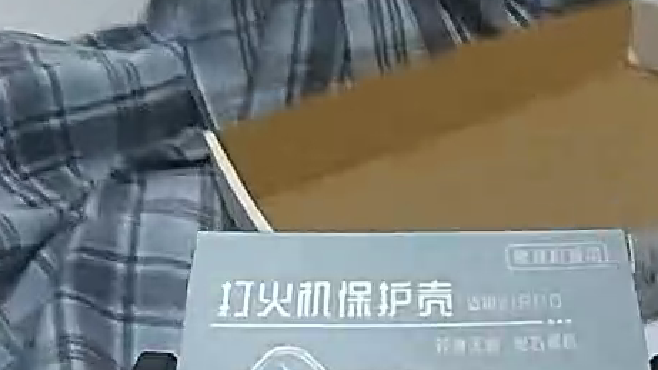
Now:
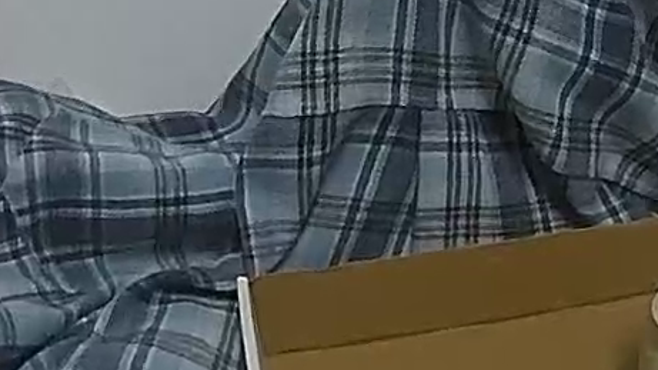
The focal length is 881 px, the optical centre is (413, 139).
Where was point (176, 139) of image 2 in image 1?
[116, 48]
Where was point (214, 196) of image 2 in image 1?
[165, 83]
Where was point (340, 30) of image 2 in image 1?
out of view
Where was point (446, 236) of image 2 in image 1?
[380, 69]
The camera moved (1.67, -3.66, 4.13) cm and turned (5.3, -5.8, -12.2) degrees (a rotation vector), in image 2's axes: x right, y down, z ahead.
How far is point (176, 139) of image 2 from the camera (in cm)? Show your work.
Match in image 1: (116, 48)
Lens distortion: too large to triangulate
Depth by eye: about 46.6 cm
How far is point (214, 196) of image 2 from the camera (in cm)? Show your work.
Match in image 1: (165, 83)
Lens distortion: too large to triangulate
Depth by eye: about 40.9 cm
